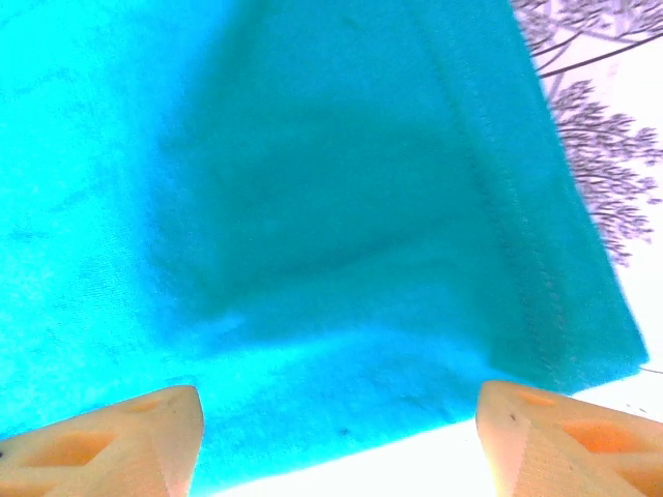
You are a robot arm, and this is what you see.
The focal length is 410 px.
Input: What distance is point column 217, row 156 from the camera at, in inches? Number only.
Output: 4.5
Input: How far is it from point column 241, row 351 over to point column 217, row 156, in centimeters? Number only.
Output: 5.6
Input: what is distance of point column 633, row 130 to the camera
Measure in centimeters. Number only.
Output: 10.0
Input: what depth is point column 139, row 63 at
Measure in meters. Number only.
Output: 0.113
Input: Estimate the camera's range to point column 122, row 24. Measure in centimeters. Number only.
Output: 11.2
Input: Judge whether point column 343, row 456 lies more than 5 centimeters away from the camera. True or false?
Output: true
